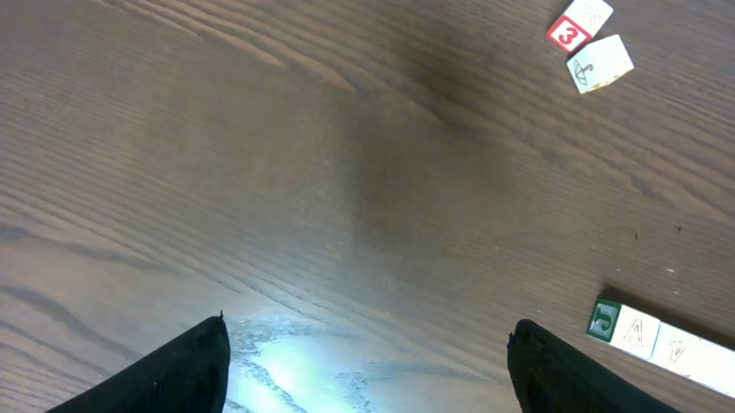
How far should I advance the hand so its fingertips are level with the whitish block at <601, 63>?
23.6 centimetres

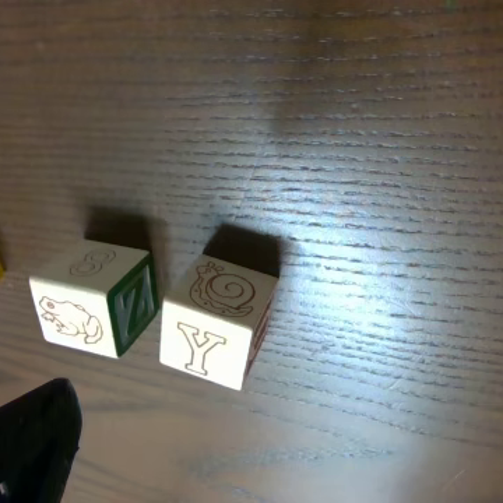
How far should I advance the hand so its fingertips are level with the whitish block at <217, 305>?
5.0 centimetres

